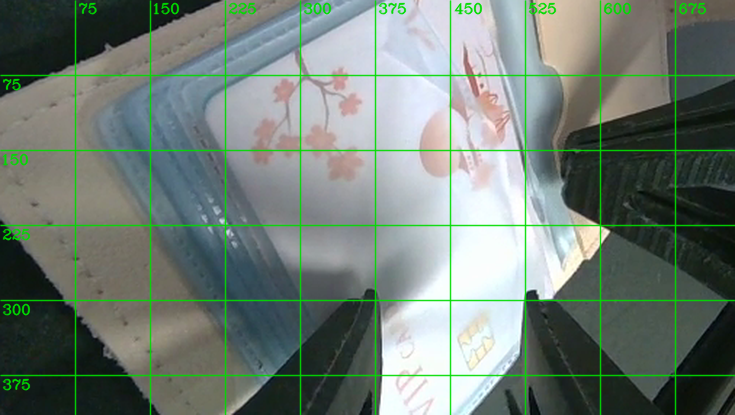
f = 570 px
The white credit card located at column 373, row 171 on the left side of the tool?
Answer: Yep.
